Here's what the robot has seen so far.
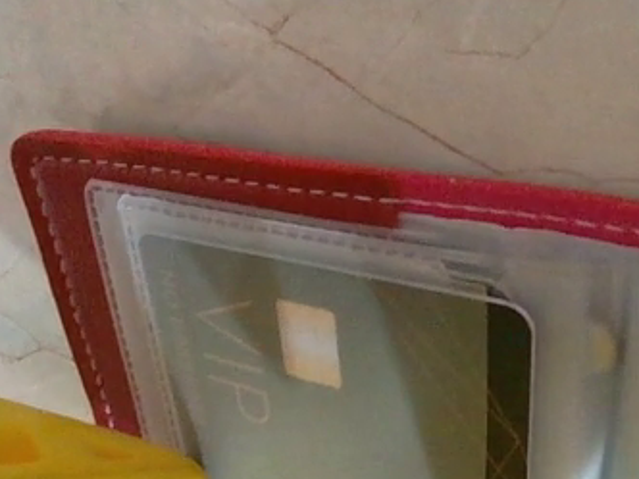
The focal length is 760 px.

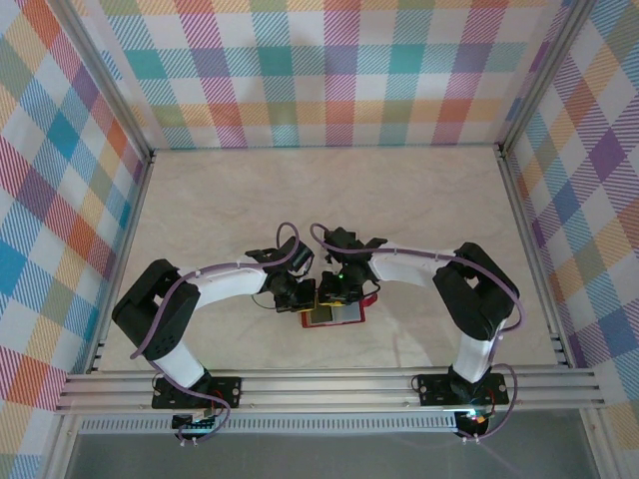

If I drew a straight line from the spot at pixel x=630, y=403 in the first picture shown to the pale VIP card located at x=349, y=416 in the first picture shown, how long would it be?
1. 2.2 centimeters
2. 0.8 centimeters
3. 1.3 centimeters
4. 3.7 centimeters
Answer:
4
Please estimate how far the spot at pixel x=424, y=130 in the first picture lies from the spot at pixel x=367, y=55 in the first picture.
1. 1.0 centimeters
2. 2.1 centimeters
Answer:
1
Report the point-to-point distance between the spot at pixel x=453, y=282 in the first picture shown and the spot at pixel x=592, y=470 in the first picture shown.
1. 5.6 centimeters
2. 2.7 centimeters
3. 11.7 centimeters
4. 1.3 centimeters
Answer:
2
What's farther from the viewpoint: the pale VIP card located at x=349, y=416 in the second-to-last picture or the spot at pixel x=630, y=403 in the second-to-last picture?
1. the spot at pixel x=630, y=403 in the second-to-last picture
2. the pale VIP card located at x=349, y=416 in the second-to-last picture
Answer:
2
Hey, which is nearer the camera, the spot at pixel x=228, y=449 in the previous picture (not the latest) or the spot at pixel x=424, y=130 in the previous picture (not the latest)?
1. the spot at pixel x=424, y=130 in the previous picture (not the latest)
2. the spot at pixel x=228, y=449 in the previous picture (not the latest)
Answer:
1
